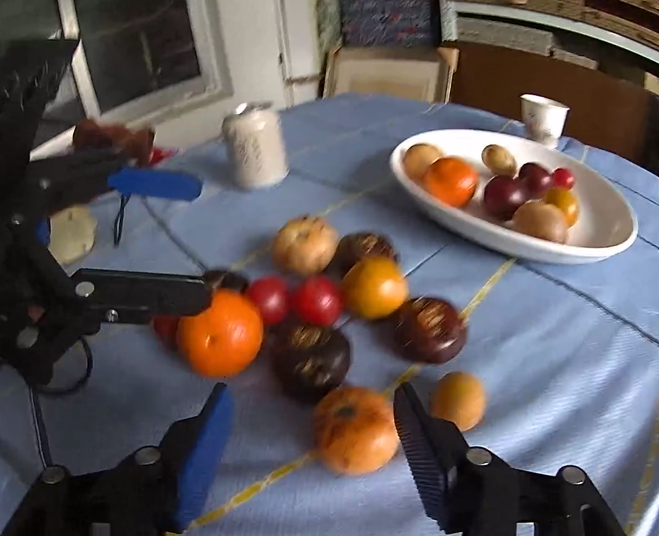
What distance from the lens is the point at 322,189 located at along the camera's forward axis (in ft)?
1.161

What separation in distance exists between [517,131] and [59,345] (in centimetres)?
65.8

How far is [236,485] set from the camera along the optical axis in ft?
0.423

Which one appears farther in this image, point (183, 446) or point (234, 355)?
point (234, 355)

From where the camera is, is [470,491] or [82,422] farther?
[82,422]

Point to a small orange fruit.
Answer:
(458,401)

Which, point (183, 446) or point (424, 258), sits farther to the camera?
point (424, 258)

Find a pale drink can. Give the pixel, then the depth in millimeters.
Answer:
(255, 146), 336 millimeters

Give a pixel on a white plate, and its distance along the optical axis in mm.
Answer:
(564, 257), 203 mm

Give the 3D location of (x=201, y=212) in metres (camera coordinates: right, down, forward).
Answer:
(-0.137, -0.062, 0.348)

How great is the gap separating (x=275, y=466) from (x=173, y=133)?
1429 mm

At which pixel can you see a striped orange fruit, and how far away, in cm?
[355, 438], 12.2 cm

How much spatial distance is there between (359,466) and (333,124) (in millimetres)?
537

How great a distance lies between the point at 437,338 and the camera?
0.562 ft

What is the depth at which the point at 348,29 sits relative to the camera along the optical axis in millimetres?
1478

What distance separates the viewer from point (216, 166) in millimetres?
447

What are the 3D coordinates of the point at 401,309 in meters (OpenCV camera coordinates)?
(0.041, 0.023, 0.190)

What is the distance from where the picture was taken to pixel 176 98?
1247mm

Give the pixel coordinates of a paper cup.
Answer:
[544, 118]

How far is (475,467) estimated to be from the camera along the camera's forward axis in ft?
0.220

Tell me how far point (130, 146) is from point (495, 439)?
861mm

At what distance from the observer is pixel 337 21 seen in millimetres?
1468
